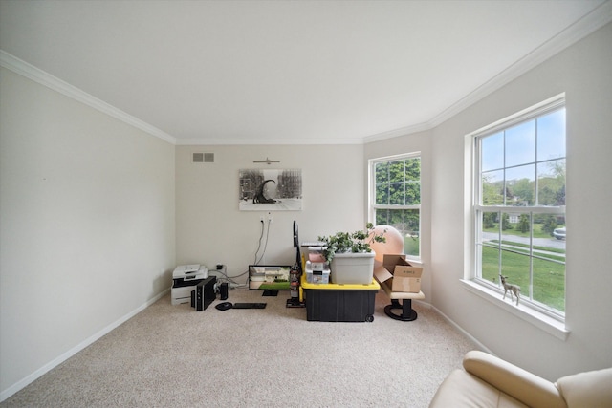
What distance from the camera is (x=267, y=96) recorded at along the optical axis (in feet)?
6.73

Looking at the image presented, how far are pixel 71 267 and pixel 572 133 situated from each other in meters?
3.99

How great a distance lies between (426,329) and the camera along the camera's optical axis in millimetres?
2230

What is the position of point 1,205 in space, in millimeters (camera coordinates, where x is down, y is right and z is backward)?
(13, -2144, -1445)

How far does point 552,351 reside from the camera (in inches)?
54.1

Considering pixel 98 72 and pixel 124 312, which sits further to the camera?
pixel 124 312

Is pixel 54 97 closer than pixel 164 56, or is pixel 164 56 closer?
pixel 164 56

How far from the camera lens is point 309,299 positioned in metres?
2.39

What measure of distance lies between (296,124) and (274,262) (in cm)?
218

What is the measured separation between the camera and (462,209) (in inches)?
86.0

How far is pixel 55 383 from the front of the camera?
1570 millimetres

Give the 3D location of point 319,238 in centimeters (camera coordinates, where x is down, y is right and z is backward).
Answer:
(44, 18, -262)

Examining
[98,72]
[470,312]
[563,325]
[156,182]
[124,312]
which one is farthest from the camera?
[156,182]

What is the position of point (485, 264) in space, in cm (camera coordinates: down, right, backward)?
(61, 181, -207)

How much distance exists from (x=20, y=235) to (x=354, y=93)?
295 centimetres

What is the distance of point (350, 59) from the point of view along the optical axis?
1.50 meters

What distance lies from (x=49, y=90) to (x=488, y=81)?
3.75 meters

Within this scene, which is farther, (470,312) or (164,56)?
(470,312)

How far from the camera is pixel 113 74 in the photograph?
1.67 meters

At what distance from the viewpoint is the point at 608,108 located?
113cm

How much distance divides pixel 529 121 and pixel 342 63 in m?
1.57

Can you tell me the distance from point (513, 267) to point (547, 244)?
355 mm

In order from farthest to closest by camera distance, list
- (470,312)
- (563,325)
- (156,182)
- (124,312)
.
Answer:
(156,182), (124,312), (470,312), (563,325)
